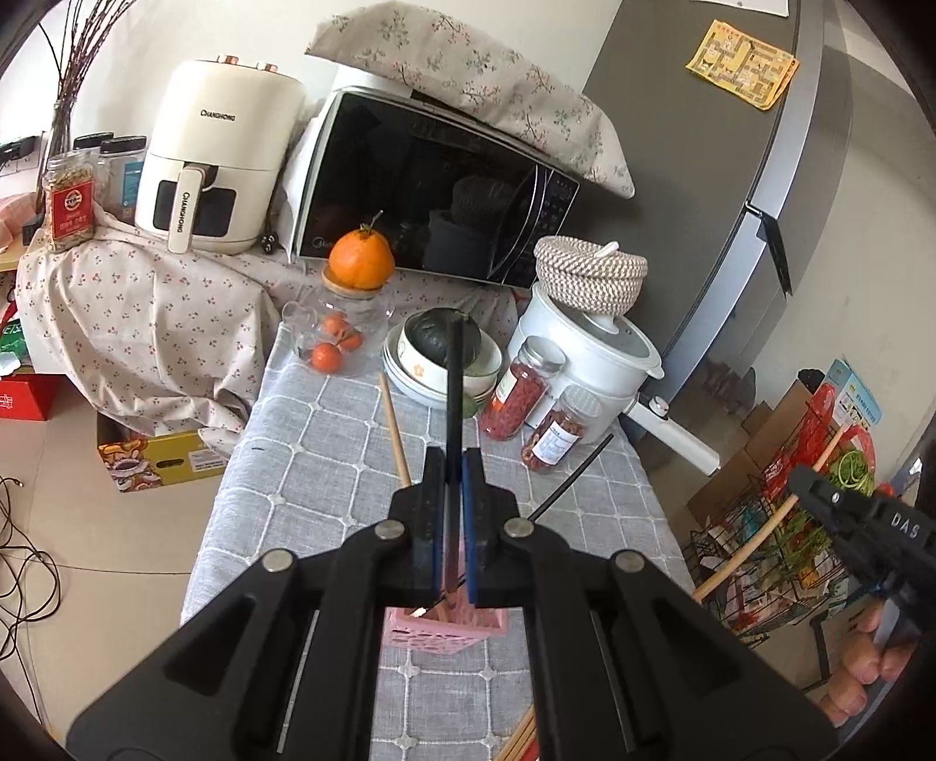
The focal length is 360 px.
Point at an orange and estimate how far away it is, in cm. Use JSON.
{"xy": [360, 260], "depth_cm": 39.3}
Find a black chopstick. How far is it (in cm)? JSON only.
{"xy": [453, 386], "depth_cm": 13.5}
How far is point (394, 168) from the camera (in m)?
0.433
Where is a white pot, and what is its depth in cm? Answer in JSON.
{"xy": [591, 350], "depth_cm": 43.5}
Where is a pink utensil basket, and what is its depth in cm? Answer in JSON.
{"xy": [442, 630], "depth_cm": 19.2}
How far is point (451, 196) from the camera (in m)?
0.503
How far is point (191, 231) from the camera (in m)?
0.348
